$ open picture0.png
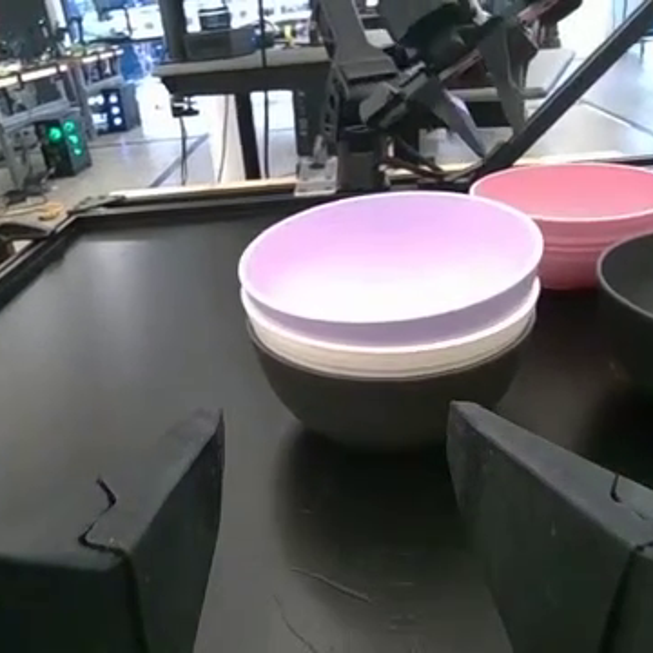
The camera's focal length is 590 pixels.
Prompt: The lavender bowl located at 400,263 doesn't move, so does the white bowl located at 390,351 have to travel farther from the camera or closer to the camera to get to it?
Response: farther

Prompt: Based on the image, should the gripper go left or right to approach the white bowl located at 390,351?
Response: right

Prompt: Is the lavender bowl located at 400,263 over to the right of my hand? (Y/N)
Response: Y

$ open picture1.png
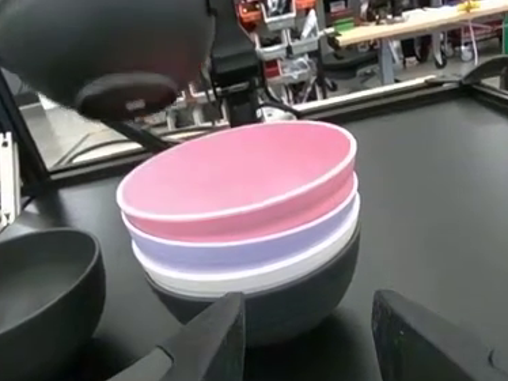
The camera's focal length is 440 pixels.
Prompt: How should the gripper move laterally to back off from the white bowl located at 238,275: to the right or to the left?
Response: right

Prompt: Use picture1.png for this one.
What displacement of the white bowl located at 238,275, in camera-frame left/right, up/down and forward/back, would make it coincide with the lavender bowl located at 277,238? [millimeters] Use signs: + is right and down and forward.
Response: (21, -20, -10)

